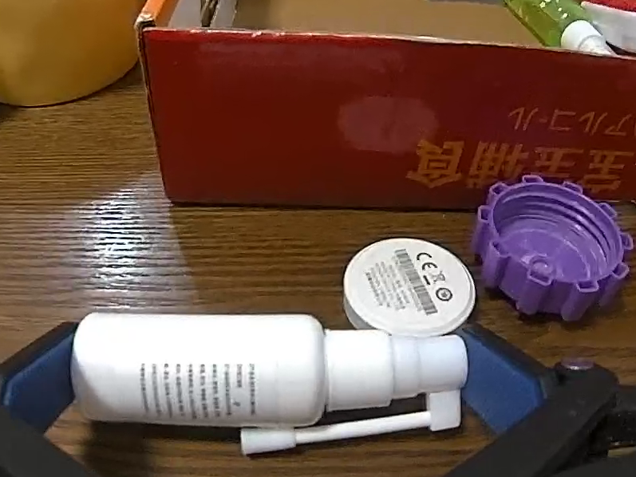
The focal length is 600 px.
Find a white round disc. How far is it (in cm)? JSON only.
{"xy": [409, 287], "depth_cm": 17.2}
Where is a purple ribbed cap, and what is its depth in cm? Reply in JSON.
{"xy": [553, 247], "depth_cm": 18.1}
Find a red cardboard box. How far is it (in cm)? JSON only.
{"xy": [437, 132], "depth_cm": 18.6}
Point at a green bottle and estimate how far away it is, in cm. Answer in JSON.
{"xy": [545, 4], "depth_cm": 31.3}
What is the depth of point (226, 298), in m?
0.183
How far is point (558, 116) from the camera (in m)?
0.179
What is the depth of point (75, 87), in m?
0.272
